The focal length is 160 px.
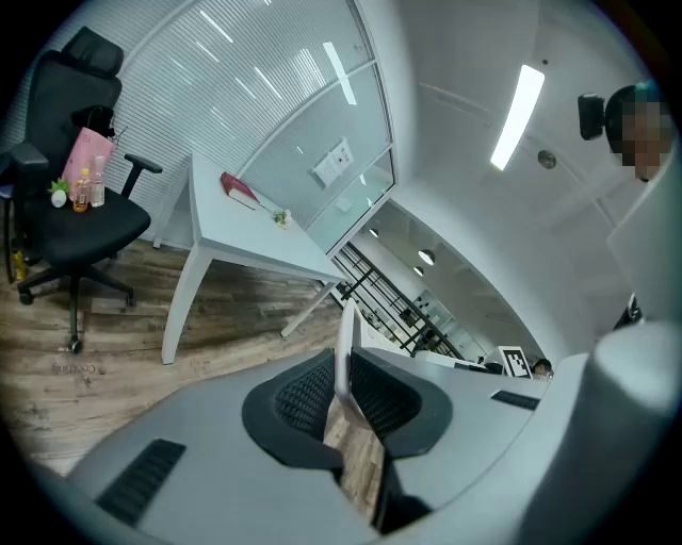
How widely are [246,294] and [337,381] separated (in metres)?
1.57

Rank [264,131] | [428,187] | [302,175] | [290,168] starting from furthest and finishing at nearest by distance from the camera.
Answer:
[428,187] > [302,175] > [290,168] > [264,131]

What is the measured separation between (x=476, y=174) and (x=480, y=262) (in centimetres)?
150.1

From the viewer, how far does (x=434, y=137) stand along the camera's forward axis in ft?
6.82

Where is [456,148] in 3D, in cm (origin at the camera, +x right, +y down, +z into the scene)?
(193.2, -205.5, 192.4)

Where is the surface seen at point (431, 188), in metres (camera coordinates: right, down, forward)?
(1.738, -1.592, 2.640)

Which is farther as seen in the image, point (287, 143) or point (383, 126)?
point (383, 126)

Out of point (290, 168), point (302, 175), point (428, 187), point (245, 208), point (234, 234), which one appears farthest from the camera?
point (428, 187)

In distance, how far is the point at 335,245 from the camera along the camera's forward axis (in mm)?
2998

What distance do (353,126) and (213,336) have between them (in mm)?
2196

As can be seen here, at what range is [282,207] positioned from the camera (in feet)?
5.23

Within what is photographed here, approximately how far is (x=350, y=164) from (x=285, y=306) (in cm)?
182.8

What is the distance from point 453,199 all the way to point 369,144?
1964 mm

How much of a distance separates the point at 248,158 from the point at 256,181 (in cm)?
22.6

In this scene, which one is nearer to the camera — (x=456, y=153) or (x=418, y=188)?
(x=456, y=153)

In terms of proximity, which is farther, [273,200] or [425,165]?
[425,165]

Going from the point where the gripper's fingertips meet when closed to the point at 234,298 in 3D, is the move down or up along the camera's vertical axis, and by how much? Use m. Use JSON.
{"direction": "down", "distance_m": 0.179}

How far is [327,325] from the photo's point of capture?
6.897 ft

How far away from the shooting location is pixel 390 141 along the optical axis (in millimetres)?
1767

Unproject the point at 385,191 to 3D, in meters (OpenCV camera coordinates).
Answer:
(0.838, -1.508, 2.751)

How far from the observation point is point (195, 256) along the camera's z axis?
338mm

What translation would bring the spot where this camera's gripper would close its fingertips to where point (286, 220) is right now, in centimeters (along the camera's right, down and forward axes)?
(-33.9, -36.7, 82.4)

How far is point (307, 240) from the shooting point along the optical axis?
4.069 feet

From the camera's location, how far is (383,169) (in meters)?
2.26

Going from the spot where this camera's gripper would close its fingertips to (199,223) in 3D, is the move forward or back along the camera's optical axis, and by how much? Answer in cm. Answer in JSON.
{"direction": "forward", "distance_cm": 21.5}

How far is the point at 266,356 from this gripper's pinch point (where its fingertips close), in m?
1.24

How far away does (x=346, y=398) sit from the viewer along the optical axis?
0.09 metres
